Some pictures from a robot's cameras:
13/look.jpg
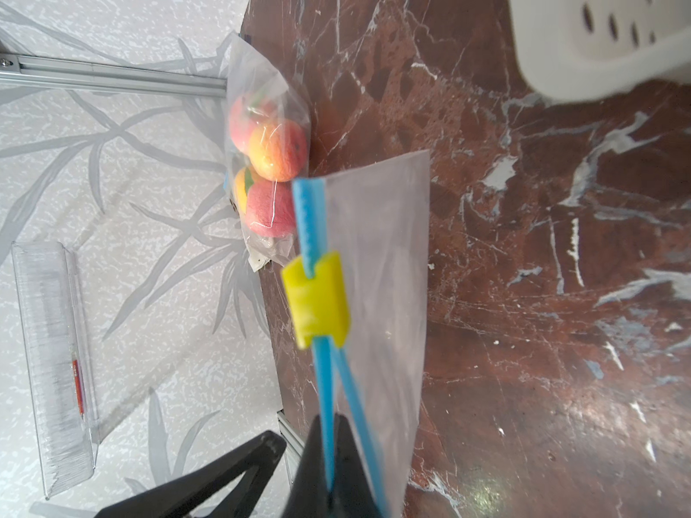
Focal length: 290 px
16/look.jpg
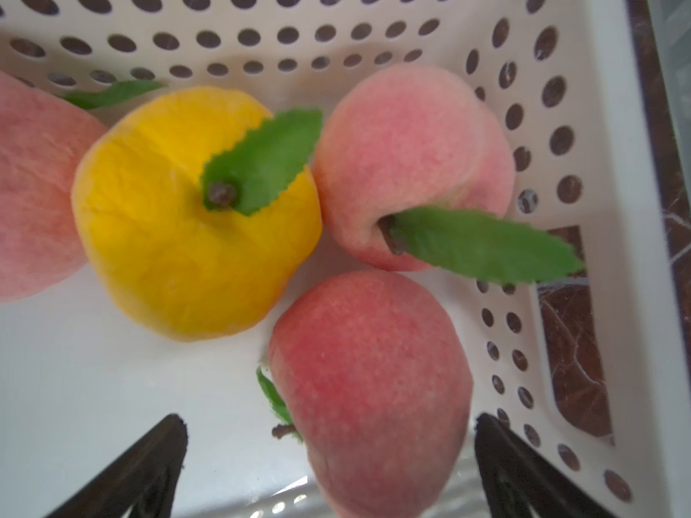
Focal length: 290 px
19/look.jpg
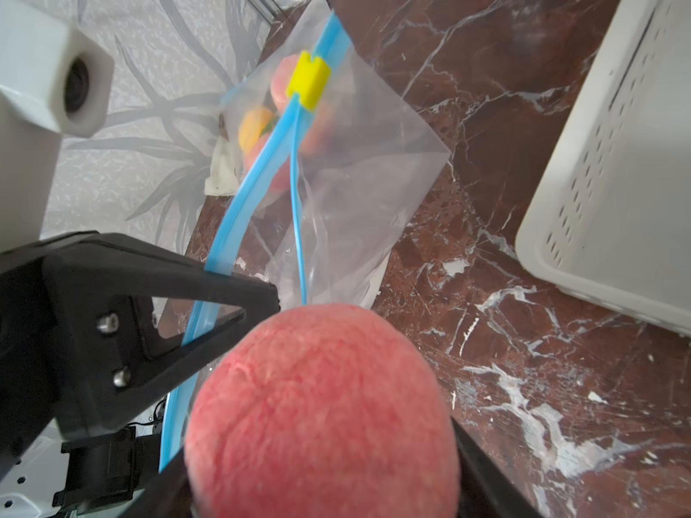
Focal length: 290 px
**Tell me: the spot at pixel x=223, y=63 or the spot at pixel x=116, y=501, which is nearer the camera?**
spot at pixel x=116, y=501

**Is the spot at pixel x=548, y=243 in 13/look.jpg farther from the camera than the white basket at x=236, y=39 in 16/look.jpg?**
yes

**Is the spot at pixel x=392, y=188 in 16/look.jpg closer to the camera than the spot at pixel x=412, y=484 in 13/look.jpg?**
yes

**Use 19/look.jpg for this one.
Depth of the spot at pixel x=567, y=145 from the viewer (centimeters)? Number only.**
16.1

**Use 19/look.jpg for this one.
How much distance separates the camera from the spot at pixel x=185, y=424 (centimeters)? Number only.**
14.1

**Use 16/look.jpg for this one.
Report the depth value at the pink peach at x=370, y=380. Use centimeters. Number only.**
8.3

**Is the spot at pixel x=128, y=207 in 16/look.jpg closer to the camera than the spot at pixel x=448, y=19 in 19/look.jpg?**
yes

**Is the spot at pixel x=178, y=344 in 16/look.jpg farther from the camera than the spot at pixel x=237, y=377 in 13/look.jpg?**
no

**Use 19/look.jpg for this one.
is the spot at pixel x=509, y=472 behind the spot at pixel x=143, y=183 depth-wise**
no

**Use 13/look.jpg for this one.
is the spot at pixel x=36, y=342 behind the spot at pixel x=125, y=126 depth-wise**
no

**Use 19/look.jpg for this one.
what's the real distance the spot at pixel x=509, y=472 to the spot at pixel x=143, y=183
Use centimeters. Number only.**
70.0

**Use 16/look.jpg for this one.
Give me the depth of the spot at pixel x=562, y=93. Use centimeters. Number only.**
9.8

